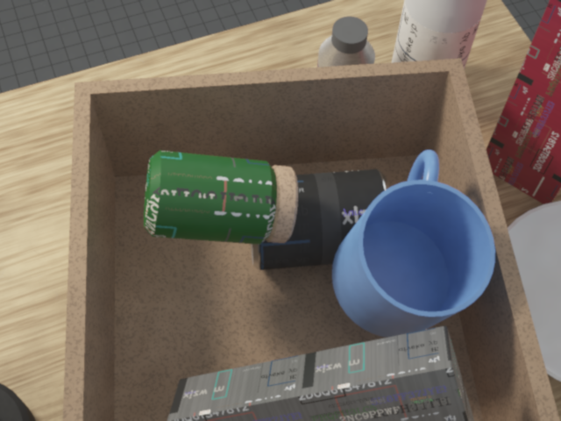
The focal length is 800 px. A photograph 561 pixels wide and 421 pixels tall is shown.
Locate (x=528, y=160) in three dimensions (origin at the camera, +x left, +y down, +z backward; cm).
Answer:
(-20.9, -4.3, -67.4)

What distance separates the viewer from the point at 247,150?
69.0cm

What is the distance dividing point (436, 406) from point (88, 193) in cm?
27.7

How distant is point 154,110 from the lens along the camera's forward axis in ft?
2.064

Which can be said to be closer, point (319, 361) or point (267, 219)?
point (319, 361)

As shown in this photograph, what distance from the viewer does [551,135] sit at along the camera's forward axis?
2.084 feet

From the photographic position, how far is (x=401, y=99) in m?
0.649

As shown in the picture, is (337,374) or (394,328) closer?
(337,374)

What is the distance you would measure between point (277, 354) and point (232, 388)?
12.7 cm

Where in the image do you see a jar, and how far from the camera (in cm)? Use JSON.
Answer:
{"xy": [219, 199], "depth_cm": 54.0}

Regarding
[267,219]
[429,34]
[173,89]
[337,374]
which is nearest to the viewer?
[337,374]

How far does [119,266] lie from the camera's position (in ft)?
2.174

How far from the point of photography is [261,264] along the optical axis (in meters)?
0.623

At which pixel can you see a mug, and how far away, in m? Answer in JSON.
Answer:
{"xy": [414, 255], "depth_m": 0.602}

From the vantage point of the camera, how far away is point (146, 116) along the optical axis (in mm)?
635

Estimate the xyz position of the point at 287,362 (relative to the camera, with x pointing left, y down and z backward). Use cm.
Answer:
(-0.4, 9.6, -50.7)

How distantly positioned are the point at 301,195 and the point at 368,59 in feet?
0.486

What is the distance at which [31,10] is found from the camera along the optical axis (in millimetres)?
1723

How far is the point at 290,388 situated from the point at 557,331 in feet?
0.875
